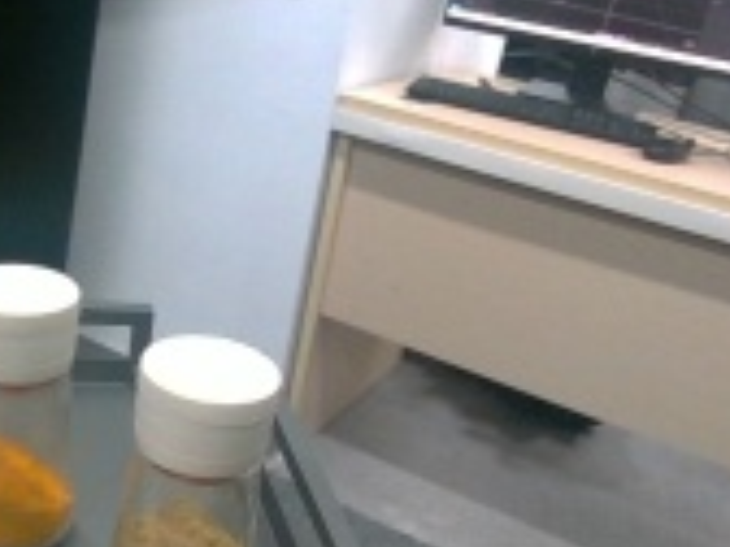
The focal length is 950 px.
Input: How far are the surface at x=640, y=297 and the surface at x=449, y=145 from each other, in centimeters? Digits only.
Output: 42.6
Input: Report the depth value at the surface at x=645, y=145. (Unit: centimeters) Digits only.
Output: 178.4
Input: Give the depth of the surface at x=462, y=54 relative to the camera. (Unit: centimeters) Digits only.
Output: 219.2
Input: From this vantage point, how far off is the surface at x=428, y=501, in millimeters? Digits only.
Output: 2068
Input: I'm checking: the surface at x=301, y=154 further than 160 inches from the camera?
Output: No.
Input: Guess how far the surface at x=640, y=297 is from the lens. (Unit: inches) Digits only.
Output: 68.2
